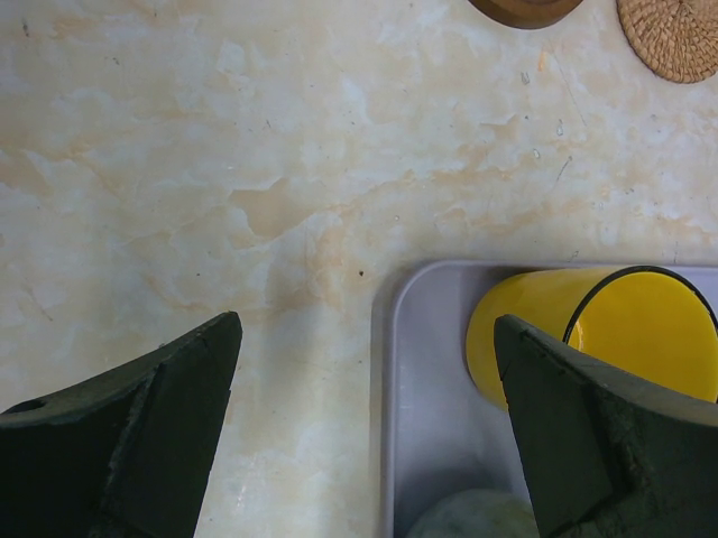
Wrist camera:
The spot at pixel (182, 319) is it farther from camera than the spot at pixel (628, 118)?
No.

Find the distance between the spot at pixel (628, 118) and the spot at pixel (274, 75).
23.4 cm.

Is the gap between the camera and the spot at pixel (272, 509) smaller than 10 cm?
No.

